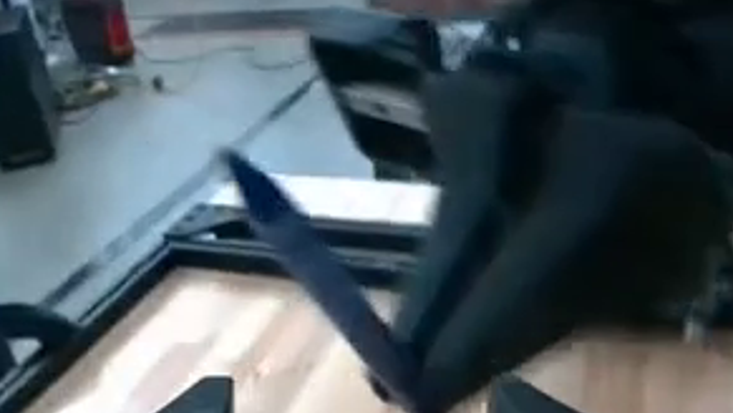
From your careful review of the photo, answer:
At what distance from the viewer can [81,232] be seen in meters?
2.88

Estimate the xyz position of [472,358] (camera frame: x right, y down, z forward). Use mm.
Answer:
(23, 33, 178)

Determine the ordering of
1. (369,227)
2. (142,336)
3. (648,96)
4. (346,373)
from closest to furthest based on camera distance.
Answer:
(648,96) → (346,373) → (142,336) → (369,227)

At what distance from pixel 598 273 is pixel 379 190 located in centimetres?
59.5

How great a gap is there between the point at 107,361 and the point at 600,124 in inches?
19.56

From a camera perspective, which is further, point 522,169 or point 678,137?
point 522,169

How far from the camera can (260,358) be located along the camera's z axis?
57.7 cm

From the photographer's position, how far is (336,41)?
0.813 feet

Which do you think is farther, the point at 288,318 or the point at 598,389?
the point at 288,318

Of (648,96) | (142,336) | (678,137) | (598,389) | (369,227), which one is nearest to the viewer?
(678,137)

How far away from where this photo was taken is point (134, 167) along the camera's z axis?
338.0cm

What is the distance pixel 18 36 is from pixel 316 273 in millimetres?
3680

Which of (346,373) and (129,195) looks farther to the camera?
(129,195)

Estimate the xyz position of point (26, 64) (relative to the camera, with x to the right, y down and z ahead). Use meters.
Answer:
(-1.474, -0.614, 3.471)

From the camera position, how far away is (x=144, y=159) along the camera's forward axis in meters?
3.46

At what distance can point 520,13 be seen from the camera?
0.716 feet

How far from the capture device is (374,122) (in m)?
0.27

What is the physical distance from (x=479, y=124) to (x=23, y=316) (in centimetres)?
49.0

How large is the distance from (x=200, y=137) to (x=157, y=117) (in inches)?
17.82

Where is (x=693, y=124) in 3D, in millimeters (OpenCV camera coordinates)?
(72, -18, 189)

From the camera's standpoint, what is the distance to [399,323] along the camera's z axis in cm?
18.7

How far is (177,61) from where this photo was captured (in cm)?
481.9

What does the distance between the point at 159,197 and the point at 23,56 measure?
39.25 inches
